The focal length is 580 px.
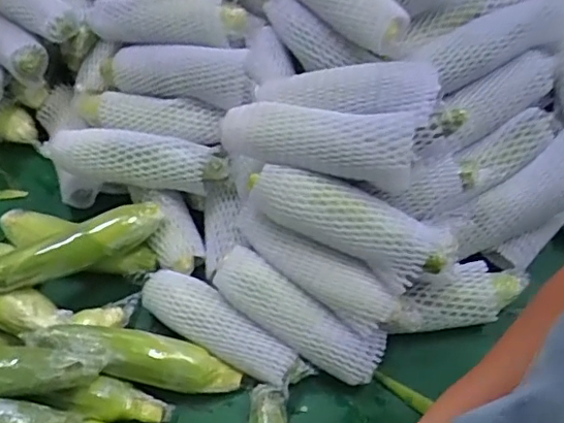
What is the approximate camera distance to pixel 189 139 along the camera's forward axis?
780 millimetres

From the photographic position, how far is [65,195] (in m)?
0.853

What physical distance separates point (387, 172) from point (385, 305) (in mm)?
152

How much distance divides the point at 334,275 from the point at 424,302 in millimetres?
118

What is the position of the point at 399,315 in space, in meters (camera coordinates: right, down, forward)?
(0.135, 0.119, 0.663)

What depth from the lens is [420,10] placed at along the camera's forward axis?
714mm

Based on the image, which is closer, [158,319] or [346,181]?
[346,181]

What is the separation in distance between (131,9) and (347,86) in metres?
0.338

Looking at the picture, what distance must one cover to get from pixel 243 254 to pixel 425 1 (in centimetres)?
38.1

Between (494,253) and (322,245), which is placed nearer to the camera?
(322,245)

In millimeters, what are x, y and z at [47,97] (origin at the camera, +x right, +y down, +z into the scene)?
(-379, -184, 932)

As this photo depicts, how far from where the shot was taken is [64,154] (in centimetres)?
77.0

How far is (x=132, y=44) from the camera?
823 millimetres

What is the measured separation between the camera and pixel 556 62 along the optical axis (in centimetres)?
69.9

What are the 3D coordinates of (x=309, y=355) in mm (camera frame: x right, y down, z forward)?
(32, 170, 683)

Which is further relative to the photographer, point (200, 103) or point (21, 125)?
point (21, 125)

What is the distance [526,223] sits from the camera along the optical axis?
0.715 metres

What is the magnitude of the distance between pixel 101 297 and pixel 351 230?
14.29 inches

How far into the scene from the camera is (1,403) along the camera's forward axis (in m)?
0.589

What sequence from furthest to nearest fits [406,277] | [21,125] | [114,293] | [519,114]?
1. [21,125]
2. [114,293]
3. [519,114]
4. [406,277]

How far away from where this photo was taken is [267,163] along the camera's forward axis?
65.9 cm

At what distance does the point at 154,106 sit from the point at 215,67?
0.104 meters

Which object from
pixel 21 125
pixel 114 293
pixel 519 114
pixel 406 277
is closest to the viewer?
pixel 406 277
